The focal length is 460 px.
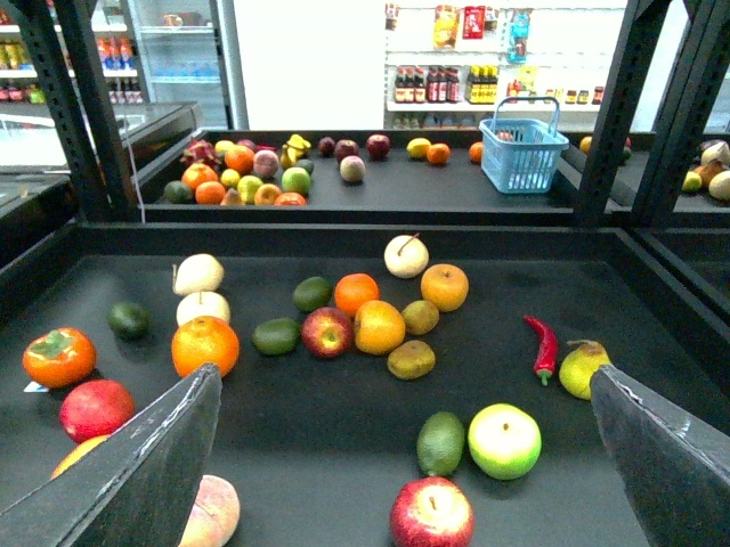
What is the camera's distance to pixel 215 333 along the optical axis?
0.642 m

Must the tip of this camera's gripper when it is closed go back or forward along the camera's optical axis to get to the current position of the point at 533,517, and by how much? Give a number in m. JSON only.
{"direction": "forward", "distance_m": 0.397}

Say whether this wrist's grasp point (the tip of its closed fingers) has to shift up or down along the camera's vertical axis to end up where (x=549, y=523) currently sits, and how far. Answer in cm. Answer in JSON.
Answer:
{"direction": "down", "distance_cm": 24.5}

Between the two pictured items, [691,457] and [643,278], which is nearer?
[691,457]

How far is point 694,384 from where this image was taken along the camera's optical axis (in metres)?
0.670

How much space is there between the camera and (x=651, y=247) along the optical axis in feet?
3.003

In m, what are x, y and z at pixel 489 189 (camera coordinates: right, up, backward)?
(0.381, 0.274, -1.387)

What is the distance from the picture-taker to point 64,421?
54.7 cm

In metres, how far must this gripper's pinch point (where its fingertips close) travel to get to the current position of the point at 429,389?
0.586

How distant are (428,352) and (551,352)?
7.61 inches

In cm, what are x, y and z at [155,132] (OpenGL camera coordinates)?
(-67.1, 47.0, -144.5)

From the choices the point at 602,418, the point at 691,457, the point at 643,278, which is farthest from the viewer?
the point at 643,278

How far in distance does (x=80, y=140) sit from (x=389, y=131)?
114.5cm

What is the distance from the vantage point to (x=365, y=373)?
690 mm

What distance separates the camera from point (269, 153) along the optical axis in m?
1.459

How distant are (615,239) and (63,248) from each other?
1.155m

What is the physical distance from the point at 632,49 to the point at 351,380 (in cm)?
77.0

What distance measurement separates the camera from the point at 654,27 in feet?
2.585

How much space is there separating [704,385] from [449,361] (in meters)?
0.376

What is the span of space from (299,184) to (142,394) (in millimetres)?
803

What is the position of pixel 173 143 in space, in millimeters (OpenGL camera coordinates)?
(-663, 473, -1565)

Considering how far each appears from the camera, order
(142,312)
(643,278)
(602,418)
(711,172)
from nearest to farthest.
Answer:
1. (602,418)
2. (142,312)
3. (643,278)
4. (711,172)

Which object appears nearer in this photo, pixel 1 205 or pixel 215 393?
pixel 215 393

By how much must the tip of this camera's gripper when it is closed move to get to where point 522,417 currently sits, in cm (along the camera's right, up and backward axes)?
(17.9, -14.2, -43.6)

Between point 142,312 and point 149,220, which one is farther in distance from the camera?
point 149,220

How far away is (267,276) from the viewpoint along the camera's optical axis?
931 millimetres

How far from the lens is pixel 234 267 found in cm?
96.2
